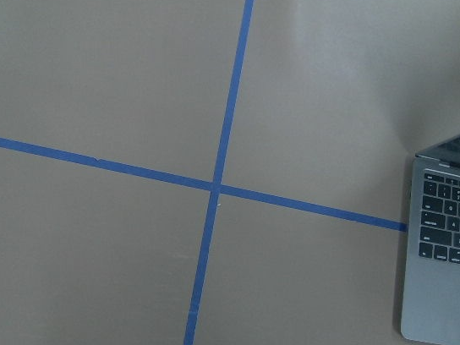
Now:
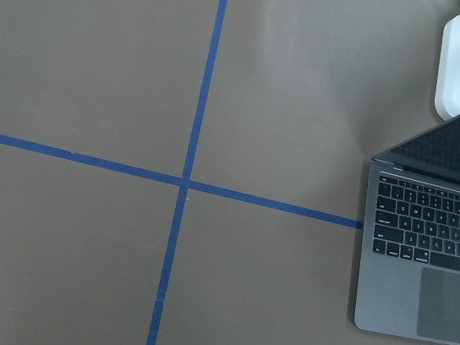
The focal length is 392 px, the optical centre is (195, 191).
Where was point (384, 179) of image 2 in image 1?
[429, 177]
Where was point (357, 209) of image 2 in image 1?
[400, 210]
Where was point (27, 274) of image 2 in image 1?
[55, 288]
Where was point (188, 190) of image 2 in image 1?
[220, 195]
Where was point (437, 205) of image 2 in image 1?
out of view
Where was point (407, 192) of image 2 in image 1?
[454, 190]
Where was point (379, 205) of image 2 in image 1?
[424, 206]
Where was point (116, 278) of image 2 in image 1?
[147, 290]
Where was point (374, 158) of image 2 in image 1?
[418, 155]
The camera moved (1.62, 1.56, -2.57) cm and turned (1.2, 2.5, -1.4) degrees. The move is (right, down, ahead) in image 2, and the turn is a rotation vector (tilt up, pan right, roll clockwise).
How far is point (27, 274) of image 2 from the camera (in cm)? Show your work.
Match in image 1: (55, 288)
Lens distortion: small
Without the rotation = (55, 288) rotated by (-1.2, -2.5, 1.4) degrees = (32, 295)
Parallax in y = 295 - 274 = 21 px
Pixels from centre = 295 - 191 = 104 px
Depth = (focal length * move down - pixels from centre * move ahead) / parallax = (392 * 1.56 - 104 * (-2.57)) / 21 = (611.52 - (-267.28)) / 21 = 878.8 / 21 = 41.8 cm
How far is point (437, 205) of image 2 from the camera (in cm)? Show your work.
Match in image 1: out of view, so can't triangulate
Depth ≈ 51.8 cm
